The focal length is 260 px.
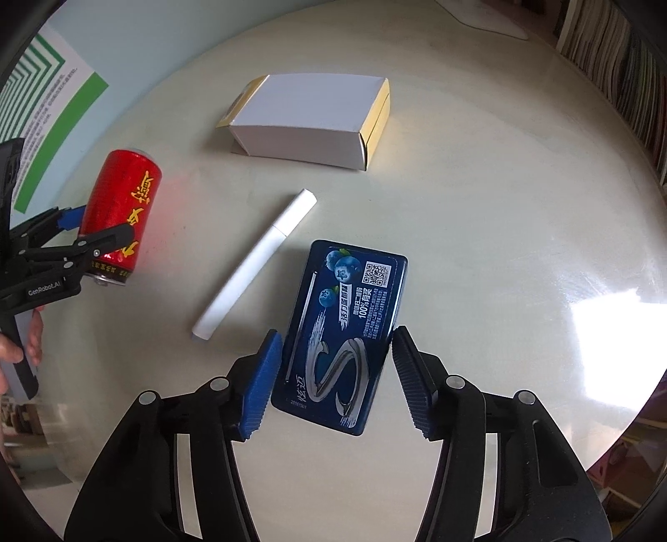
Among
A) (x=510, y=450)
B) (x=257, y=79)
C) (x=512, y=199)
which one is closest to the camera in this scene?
(x=510, y=450)

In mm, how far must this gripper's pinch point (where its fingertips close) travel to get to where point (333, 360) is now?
21

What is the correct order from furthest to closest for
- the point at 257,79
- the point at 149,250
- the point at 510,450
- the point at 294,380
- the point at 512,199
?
the point at 149,250, the point at 257,79, the point at 512,199, the point at 294,380, the point at 510,450

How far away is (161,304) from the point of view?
0.536 feet

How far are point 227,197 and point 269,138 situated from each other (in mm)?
54

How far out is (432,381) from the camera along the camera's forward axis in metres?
0.075

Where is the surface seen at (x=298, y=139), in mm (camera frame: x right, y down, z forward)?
(-24, -82, 142)

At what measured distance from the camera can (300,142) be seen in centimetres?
14.4

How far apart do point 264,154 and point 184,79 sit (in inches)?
11.02

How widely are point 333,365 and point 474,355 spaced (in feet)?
0.257

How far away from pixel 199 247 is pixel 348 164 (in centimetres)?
11.9

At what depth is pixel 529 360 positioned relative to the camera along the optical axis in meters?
0.113

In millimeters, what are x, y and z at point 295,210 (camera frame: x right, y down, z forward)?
(-25, -37, 149)

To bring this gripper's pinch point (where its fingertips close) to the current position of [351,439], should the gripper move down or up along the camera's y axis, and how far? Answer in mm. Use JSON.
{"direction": "down", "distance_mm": 58}

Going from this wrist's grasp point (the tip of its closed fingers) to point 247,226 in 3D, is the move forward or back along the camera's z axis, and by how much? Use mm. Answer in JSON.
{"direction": "forward", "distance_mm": 33}

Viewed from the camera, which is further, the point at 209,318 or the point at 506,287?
the point at 209,318

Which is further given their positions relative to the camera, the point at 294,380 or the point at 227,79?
the point at 227,79

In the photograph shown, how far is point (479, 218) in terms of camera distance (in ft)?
0.447

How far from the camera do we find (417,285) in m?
0.135

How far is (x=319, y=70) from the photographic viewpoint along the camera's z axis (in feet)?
0.626

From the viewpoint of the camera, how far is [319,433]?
0.414 ft

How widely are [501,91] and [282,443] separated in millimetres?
329

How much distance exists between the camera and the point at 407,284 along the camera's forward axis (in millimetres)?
136

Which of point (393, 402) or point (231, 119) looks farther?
point (231, 119)

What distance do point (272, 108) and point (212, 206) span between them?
84 millimetres

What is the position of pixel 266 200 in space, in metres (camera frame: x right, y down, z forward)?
(-0.048, -0.048, 0.164)

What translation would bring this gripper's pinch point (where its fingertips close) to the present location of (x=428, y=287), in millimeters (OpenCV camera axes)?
(49, -28, 4)
